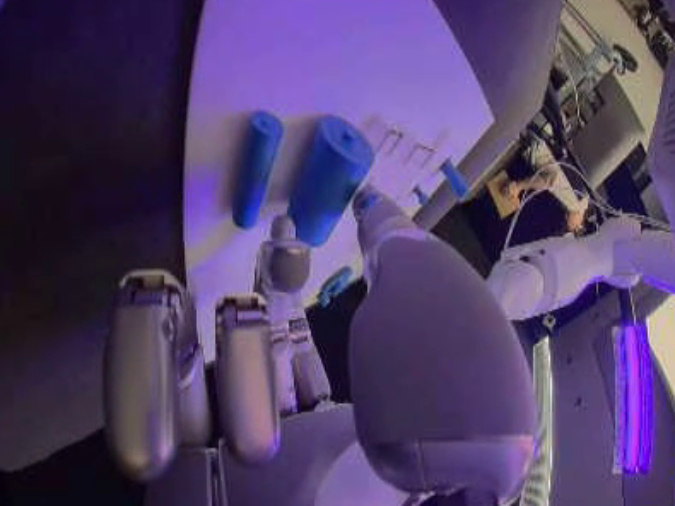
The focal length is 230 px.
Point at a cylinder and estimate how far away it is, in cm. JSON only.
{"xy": [340, 156], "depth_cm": 10.2}
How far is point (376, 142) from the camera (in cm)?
14.0
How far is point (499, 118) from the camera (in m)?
0.293
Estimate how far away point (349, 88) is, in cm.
10.6
